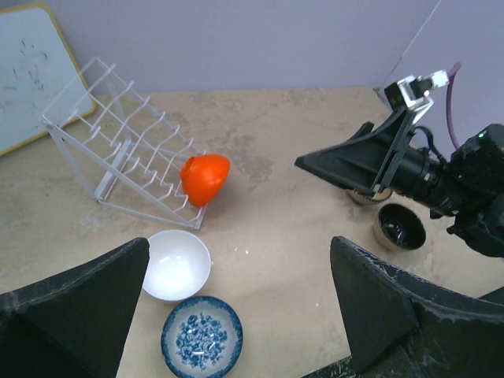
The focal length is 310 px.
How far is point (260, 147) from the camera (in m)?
0.76
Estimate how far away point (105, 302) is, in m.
0.11
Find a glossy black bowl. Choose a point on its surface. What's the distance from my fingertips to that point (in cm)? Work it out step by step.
Where the fingertips would meet: at (239, 243), depth ≈ 14.8 cm
Glossy black bowl: at (402, 227), depth ≈ 69.1 cm
Forward = object depth − fingertip depth = 69.1 − 14.8 = 54.3 cm
Right of the fingertips ≈ 33.9 cm
Down from the fingertips ≈ 5.6 cm
Distance = √(forward² + right² + down²) = √(54.3² + 33.9² + 5.6²) = 64.3 cm
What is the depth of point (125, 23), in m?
0.63
